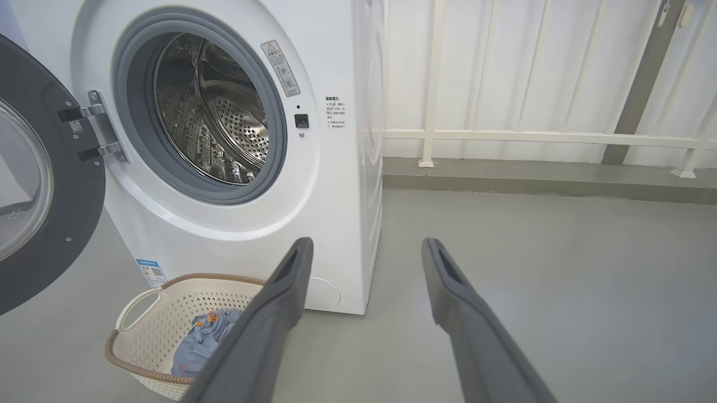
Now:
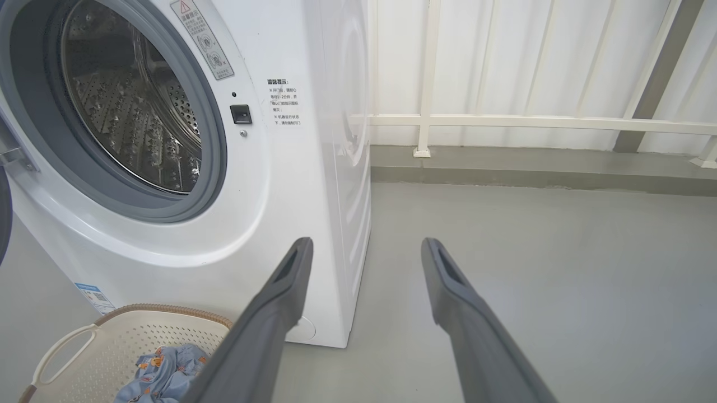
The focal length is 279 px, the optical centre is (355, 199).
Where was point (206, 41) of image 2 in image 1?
[283, 70]
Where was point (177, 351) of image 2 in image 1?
[226, 313]
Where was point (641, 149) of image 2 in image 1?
[626, 161]
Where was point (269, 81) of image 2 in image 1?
[326, 98]
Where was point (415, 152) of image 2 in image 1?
[420, 163]
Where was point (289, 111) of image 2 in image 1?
[338, 118]
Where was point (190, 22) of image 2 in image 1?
[273, 57]
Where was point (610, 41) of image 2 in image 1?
[592, 66]
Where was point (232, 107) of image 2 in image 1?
[295, 116]
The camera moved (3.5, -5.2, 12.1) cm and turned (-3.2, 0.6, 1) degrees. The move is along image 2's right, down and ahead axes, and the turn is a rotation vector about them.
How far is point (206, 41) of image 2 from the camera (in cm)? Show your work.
Match in image 1: (283, 70)
Lens distortion: small
Corrected for the turn = (283, 70) rotated by (3.2, -0.6, -1) degrees = (275, 52)
Parallax in x = 275 − 206 = 69 px
Pixels from centre = 275 − 355 = -80 px
Depth = (focal length × move right − pixels from centre × move ahead) ÷ parallax = (279 × 3.5 − (-80) × 12.1) ÷ 69 = (976.5 − (-968)) ÷ 69 = 1944.5 ÷ 69 = 28.2 cm
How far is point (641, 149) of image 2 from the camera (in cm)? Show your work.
Match in image 1: (626, 161)
Lens distortion: too large to triangulate
Depth ≈ 108.8 cm
